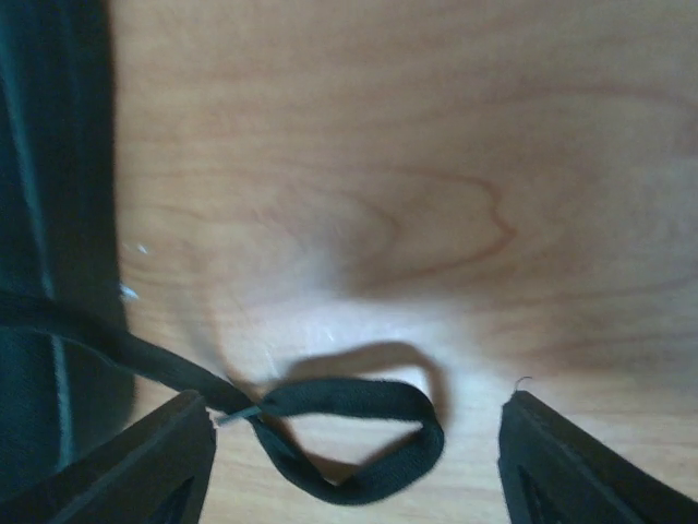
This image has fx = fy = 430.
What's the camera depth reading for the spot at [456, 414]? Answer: ~0.124 m.
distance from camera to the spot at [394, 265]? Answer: ~0.118 m.
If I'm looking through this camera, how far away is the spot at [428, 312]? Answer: ~0.119 m.
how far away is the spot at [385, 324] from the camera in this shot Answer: ~0.124 m.
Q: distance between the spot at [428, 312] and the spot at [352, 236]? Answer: ~0.030 m.
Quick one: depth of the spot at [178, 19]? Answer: ~0.121 m.
